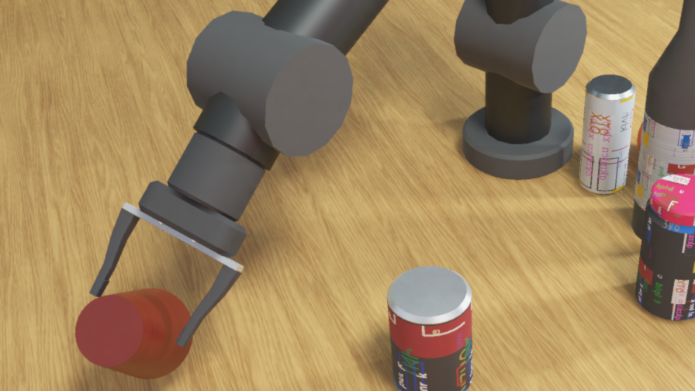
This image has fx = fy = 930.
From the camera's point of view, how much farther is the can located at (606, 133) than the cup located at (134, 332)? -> Roughly 10.2 inches
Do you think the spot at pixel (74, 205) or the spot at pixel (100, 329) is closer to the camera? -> The spot at pixel (100, 329)
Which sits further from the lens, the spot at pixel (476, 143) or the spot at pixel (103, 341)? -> The spot at pixel (476, 143)
